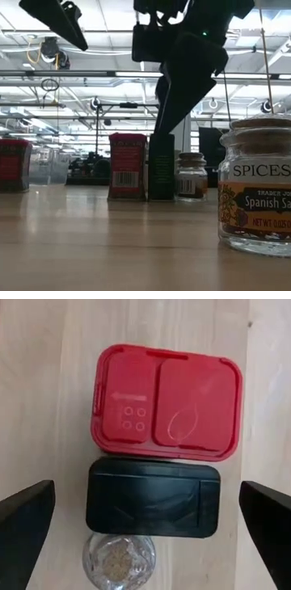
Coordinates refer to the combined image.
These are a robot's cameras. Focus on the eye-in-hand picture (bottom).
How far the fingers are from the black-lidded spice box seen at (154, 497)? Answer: 0.4 centimetres
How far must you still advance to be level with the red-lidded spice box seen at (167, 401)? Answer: 1.6 centimetres
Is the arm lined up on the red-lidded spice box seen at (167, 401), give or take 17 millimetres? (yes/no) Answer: no
